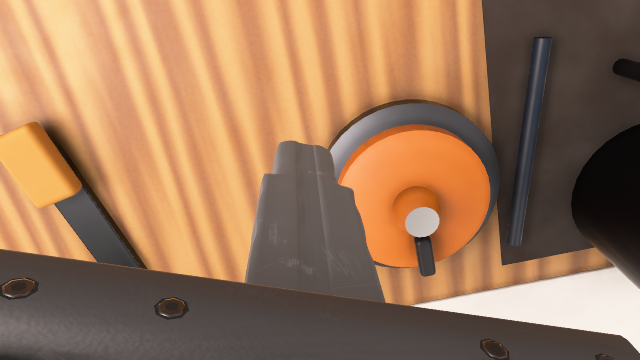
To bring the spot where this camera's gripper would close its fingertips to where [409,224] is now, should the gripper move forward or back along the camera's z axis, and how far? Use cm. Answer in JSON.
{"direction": "forward", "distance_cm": 7.9}

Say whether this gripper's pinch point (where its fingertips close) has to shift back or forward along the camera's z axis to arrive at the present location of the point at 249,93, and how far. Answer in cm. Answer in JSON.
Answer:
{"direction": "forward", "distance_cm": 9.6}

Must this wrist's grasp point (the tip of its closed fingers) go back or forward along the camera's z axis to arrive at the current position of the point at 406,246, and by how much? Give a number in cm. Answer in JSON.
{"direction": "forward", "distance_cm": 10.9}

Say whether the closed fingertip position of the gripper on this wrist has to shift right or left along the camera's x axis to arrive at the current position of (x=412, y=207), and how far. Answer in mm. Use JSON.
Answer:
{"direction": "right", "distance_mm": 61}

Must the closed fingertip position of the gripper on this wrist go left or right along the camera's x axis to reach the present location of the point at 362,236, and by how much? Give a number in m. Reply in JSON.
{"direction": "right", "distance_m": 0.019}

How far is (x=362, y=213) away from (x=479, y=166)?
76mm

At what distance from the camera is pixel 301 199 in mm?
134

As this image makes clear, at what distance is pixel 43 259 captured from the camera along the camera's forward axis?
70mm

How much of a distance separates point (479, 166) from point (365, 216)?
0.246ft

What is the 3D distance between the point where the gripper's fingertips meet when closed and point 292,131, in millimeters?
111

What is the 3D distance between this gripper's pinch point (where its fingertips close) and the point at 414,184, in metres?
0.11

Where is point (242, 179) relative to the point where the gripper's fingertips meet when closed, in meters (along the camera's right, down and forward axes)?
(-0.044, 0.004, 0.120)

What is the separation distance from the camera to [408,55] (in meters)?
0.28

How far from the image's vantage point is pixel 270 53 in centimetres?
27.2

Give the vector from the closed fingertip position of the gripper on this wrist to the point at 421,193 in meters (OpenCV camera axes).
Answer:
(0.068, 0.012, 0.083)

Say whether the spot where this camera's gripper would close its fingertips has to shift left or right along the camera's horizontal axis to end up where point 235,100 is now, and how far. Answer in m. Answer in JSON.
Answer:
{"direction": "left", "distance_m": 0.044}

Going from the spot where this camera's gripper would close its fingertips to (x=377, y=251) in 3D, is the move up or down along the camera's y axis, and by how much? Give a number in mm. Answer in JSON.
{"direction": "down", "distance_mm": 50}

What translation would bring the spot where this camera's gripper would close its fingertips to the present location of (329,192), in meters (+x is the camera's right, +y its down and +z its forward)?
(0.011, 0.008, -0.045)

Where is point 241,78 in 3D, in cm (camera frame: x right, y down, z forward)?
(-4.8, -6.2, 27.8)

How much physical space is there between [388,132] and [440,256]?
3.56 inches
